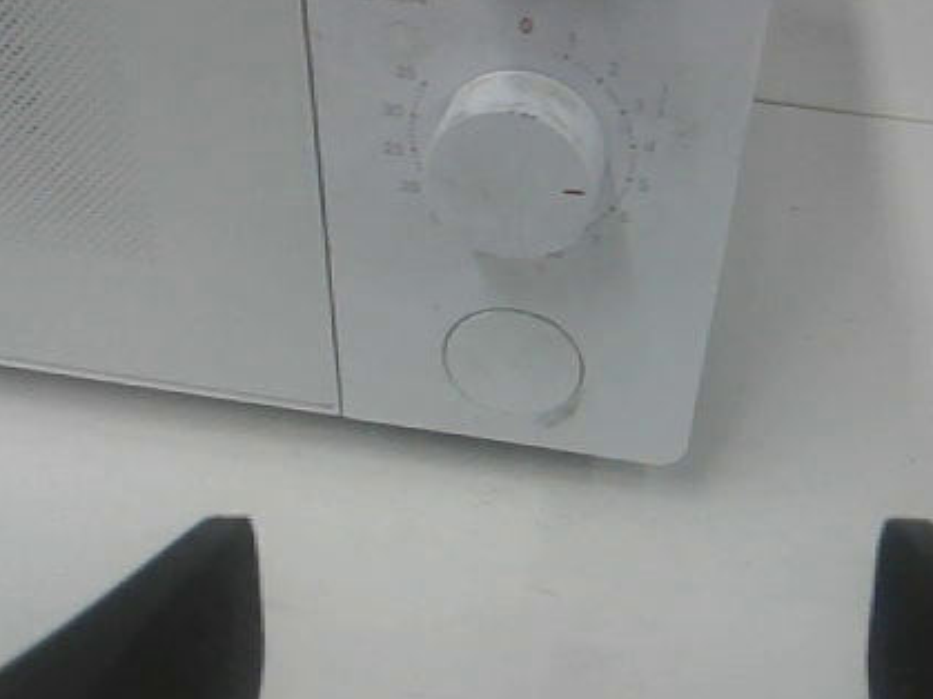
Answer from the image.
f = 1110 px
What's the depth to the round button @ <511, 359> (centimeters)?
approximately 28.1 centimeters
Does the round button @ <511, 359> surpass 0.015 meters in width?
yes
